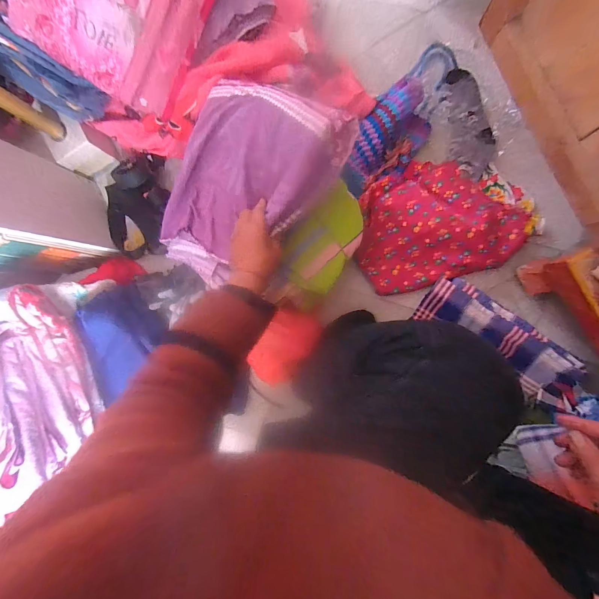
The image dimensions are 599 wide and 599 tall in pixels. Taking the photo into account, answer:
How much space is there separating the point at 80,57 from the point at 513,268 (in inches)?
36.60

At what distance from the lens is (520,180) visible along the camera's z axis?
665mm

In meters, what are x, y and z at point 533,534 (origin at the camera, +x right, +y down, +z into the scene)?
(0.330, 0.331, 0.420)

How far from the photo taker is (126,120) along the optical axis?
2.070 ft

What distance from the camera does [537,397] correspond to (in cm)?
60.8

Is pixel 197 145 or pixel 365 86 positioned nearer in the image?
pixel 197 145

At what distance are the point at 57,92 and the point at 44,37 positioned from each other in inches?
3.34

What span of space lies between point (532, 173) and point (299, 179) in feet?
1.774

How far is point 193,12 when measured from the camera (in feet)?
1.701

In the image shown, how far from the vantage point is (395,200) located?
0.599 meters

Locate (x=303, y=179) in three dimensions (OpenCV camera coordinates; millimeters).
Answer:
(6, -186, 461)

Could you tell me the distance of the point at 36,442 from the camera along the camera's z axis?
0.463 meters

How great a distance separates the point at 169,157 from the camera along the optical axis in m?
0.680

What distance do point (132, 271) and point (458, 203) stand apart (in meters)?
0.748

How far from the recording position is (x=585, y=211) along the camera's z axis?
44.9 centimetres

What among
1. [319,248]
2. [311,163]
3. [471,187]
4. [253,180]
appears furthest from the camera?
[471,187]

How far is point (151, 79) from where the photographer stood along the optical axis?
1.837ft

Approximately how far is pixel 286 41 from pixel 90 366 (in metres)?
0.758

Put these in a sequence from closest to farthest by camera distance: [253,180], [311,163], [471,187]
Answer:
[311,163] < [253,180] < [471,187]

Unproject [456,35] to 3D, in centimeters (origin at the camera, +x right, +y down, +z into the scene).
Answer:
(32.5, -54.5, 61.5)

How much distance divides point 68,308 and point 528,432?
90.4 centimetres

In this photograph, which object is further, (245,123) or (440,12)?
(440,12)

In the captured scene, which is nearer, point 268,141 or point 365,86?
point 268,141
